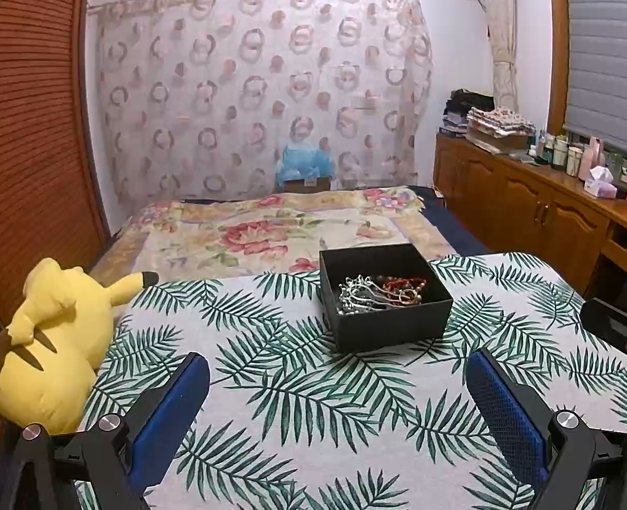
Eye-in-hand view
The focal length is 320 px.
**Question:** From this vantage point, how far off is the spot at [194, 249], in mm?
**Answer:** 1149mm

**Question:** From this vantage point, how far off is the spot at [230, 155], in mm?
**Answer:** 2043mm

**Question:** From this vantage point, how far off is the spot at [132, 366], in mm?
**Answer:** 315mm

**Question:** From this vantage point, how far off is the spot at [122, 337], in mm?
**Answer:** 351mm

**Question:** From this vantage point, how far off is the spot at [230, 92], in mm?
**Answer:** 1847mm

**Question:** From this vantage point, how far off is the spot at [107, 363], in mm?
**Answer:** 311mm

